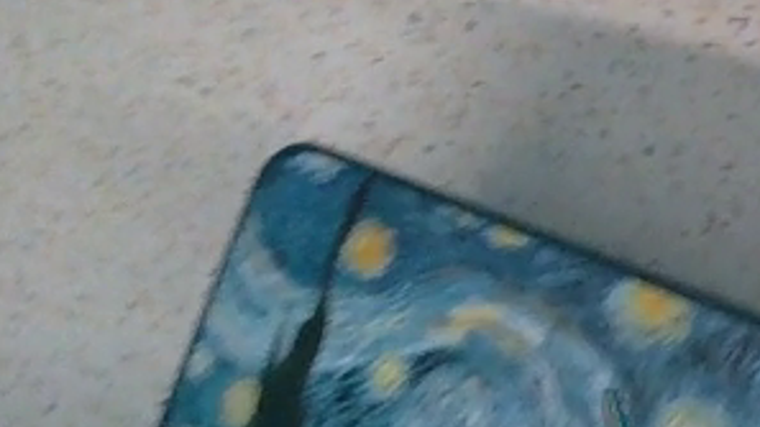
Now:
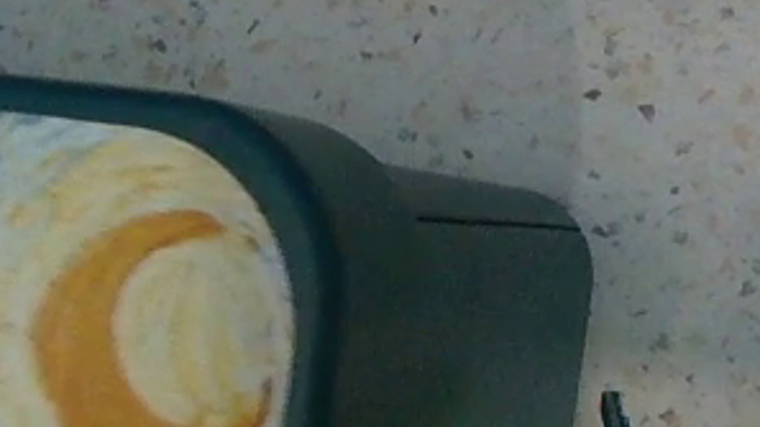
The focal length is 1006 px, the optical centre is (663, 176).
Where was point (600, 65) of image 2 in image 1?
out of view
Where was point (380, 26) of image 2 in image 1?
out of view
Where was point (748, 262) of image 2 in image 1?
out of view
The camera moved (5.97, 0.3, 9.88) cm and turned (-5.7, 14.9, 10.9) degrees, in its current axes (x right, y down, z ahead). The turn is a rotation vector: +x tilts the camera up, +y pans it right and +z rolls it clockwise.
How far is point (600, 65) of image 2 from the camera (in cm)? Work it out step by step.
In image 1: out of view, so can't triangulate
Depth by eye ≈ 14.8 cm
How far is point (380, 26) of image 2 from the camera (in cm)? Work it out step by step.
In image 1: out of view, so can't triangulate
Depth by eye ≈ 15.4 cm
